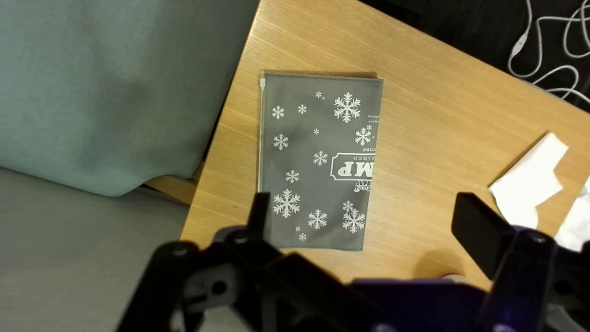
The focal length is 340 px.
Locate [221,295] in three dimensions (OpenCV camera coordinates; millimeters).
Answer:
(-26, 44, 115)

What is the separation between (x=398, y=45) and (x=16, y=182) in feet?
2.68

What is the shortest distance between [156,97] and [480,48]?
1199 mm

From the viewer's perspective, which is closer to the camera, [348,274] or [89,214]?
[348,274]

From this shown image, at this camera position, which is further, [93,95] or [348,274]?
[93,95]

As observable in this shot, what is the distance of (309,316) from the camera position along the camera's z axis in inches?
3.14

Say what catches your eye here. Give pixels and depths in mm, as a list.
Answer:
- grey folder (318,157): 511 mm

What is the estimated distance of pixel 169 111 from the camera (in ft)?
2.42

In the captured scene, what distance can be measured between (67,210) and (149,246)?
190 millimetres

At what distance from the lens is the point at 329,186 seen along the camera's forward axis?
1.733 ft

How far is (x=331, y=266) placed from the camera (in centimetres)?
59.1

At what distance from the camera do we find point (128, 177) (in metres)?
0.77

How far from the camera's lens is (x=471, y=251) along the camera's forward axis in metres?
0.14

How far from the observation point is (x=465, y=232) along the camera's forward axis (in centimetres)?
14.8

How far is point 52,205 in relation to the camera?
0.72 metres

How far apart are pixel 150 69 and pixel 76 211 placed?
1.126 ft

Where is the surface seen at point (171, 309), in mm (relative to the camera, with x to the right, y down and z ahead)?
(-31, 35, 83)

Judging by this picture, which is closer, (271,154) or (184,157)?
(271,154)
